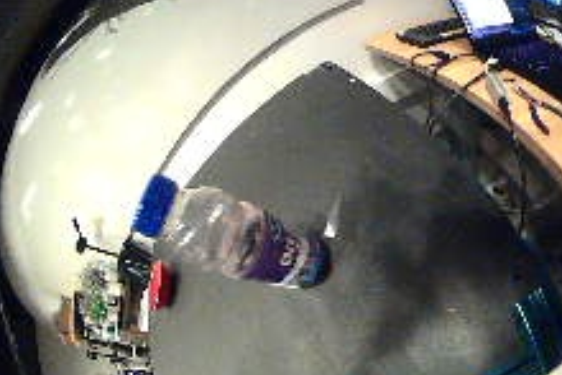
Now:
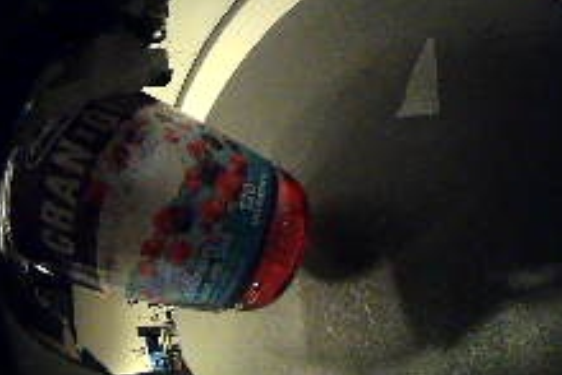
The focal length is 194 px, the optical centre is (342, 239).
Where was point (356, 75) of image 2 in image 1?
[304, 209]
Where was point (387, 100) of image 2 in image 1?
[317, 228]
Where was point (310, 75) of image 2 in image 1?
[280, 198]
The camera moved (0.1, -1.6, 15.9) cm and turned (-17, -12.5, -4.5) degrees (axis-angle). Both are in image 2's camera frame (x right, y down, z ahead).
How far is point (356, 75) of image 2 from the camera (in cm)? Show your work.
Match in image 1: (304, 209)
Lens distortion: too large to triangulate
Estimated depth: about 11.0 cm
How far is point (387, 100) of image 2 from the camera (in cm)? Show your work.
Match in image 1: (317, 228)
Lens distortion: too large to triangulate
Estimated depth: about 9.1 cm
